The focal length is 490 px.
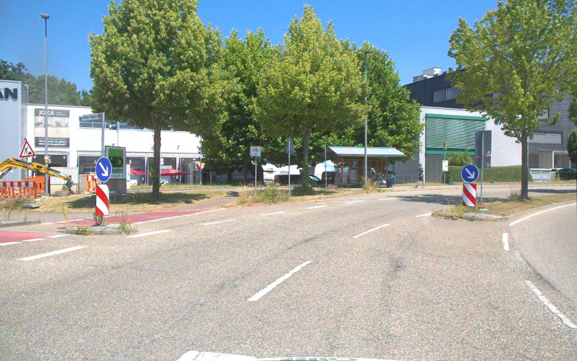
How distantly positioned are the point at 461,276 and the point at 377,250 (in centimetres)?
245

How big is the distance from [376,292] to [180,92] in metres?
15.7

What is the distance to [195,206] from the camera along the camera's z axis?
2154 cm

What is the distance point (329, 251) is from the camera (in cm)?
973

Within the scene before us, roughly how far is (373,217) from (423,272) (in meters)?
8.38

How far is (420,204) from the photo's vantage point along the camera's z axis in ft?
71.4

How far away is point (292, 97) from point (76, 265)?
1637 cm

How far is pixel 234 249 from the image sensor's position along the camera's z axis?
9535 millimetres

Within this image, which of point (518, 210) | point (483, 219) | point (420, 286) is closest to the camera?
point (420, 286)

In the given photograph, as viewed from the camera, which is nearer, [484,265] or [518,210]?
[484,265]

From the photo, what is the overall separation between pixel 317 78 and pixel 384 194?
8.07m

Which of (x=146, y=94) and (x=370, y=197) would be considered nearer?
(x=146, y=94)

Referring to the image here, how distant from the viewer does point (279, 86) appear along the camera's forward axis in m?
23.4

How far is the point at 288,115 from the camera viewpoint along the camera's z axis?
2454 cm

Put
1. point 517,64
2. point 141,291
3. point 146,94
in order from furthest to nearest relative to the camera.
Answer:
point 517,64 → point 146,94 → point 141,291

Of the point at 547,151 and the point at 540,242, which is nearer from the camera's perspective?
the point at 540,242

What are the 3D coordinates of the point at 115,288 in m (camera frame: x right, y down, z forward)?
(-2.34, 1.39, 6.37)

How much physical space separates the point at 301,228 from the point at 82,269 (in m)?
6.58

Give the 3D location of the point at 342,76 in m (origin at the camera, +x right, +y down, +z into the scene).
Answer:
(2.35, -4.57, 23.09)

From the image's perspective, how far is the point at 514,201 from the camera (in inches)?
878

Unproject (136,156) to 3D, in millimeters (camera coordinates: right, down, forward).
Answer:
(-18536, -2322, 57490)

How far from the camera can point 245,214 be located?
16.9 m

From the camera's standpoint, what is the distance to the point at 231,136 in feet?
117
